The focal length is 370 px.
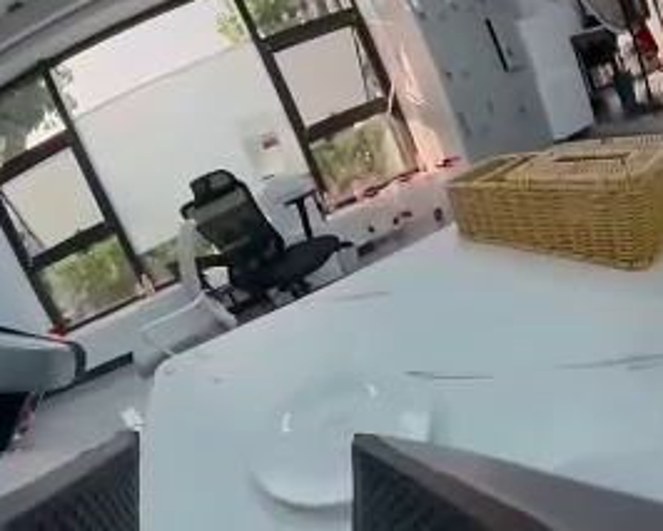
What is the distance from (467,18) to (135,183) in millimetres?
2982

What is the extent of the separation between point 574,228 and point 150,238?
3097mm

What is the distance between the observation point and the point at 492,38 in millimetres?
2725

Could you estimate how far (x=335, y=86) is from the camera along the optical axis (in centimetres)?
320.8

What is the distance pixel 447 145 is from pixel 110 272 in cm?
300.9

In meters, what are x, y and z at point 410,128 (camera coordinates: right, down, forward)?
(0.733, -1.223, 3.346)

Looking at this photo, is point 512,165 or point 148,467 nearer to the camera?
point 148,467

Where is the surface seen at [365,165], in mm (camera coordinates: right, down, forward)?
(321, -905, 3427)

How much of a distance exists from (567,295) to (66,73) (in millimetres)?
3592

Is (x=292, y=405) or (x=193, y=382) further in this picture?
(x=193, y=382)

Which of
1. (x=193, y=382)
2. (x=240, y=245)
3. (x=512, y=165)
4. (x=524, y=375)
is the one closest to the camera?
(x=524, y=375)

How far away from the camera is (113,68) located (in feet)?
8.428

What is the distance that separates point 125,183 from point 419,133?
8.369 feet

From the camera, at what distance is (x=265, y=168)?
2631 mm

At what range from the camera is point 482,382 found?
30.8cm

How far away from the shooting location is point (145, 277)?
2929mm

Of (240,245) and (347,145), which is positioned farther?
(347,145)

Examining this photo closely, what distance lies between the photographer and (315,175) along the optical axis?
3283 millimetres

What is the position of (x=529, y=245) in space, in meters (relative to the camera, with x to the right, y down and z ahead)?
(0.259, -0.025, 0.484)

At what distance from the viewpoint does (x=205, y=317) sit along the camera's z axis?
162.7cm

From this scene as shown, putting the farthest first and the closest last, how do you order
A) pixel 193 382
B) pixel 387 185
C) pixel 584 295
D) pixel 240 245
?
pixel 387 185 > pixel 240 245 > pixel 193 382 > pixel 584 295

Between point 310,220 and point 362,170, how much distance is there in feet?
3.944

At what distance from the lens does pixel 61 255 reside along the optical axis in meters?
2.711
